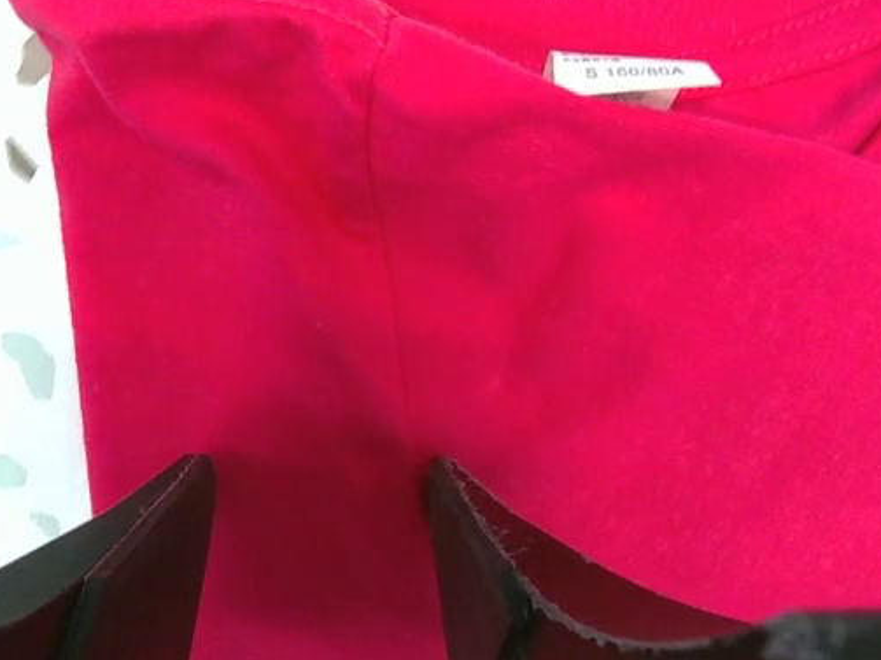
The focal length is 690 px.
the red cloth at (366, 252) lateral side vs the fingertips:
right
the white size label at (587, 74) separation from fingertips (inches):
3.9
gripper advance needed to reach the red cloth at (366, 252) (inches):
1.2
